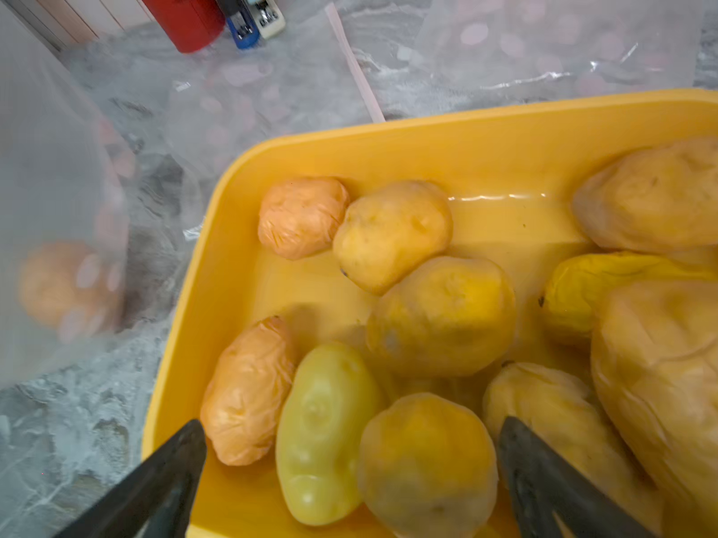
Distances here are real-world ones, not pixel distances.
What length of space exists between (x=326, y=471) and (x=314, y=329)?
108 millimetres

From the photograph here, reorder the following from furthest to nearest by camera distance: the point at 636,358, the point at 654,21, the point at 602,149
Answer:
the point at 654,21, the point at 602,149, the point at 636,358

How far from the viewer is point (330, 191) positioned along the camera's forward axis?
0.785 ft

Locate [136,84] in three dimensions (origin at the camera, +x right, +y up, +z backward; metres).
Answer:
(-0.369, 0.285, -0.488)

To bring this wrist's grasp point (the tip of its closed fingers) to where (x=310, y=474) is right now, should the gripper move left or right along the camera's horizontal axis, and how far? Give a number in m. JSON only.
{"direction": "left", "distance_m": 0.026}

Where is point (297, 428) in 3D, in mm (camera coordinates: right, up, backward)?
(-36, -86, -174)

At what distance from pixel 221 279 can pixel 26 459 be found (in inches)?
10.47

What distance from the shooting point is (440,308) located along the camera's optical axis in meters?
0.173

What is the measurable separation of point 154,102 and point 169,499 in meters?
0.541

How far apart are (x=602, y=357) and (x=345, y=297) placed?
173 mm

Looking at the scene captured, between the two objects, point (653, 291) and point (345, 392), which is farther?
point (345, 392)

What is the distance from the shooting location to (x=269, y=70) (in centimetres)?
40.6

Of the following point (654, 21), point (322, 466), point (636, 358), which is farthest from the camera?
point (654, 21)

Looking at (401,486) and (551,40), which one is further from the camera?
(551,40)

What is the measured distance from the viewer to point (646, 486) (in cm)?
13.9

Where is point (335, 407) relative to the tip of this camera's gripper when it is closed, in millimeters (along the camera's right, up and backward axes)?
(-13, -27, -82)

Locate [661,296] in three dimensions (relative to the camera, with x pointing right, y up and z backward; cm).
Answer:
(12.8, -1.1, -12.9)

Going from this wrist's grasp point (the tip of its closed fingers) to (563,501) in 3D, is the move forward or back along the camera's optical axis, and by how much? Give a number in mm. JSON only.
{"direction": "back", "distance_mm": 26}

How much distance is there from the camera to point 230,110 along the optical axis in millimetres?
395

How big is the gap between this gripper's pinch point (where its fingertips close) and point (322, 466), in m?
0.089

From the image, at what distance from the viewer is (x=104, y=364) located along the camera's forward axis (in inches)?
11.83

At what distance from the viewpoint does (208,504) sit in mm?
179

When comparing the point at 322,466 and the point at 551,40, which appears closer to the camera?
the point at 322,466

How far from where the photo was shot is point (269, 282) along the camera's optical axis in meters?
0.280

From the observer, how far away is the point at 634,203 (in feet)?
0.556

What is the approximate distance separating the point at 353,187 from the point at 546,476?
0.228 m

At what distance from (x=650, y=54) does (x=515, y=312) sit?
278 millimetres
